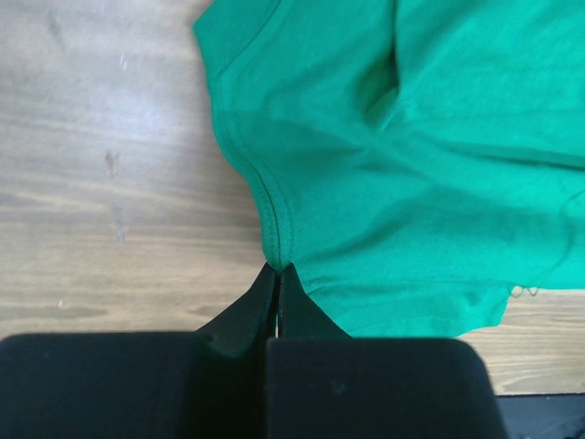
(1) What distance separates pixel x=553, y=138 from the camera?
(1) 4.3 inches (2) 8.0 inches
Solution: 2
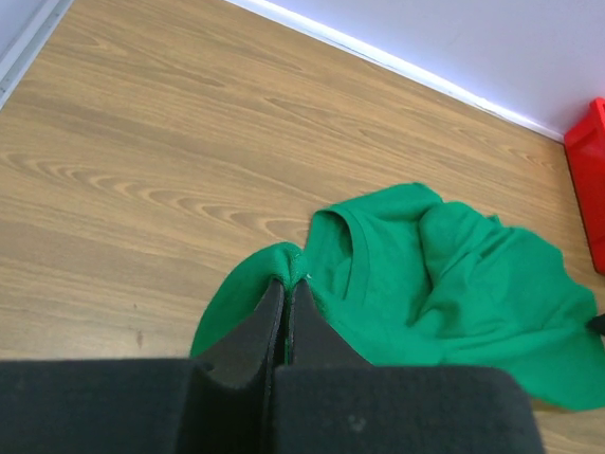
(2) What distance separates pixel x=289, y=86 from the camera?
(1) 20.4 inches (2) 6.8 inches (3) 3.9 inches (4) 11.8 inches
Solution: 1
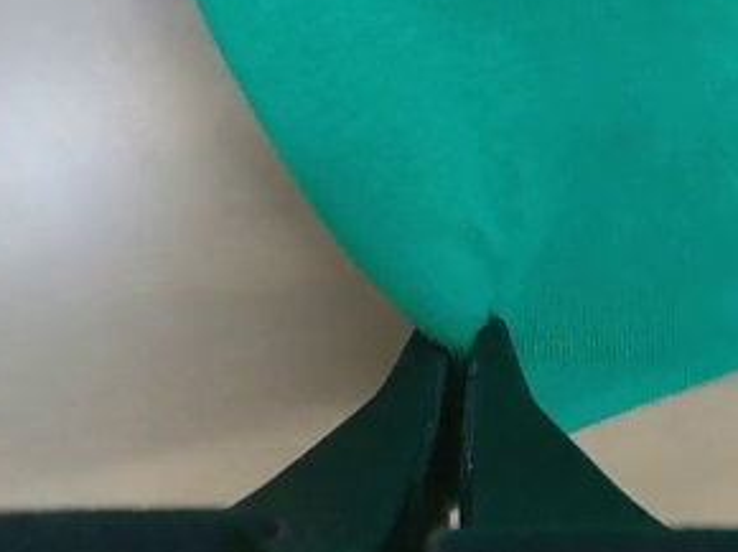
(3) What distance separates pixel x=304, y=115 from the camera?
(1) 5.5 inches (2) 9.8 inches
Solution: 1
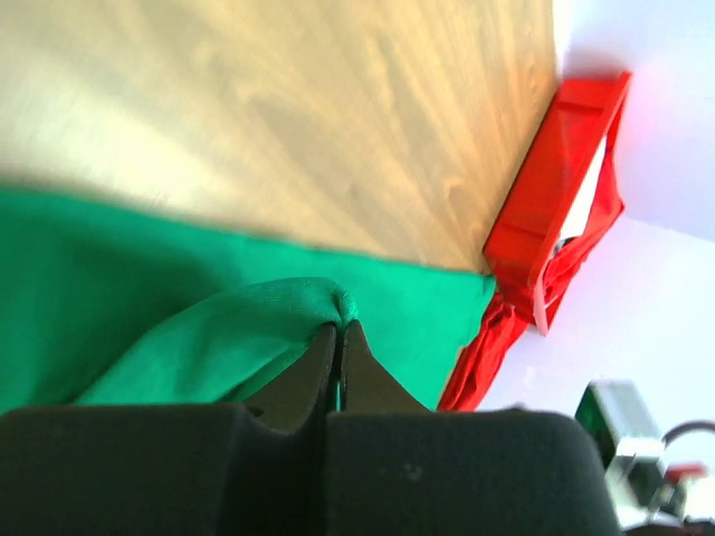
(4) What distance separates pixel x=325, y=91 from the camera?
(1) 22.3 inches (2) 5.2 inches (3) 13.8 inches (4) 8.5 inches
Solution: 4
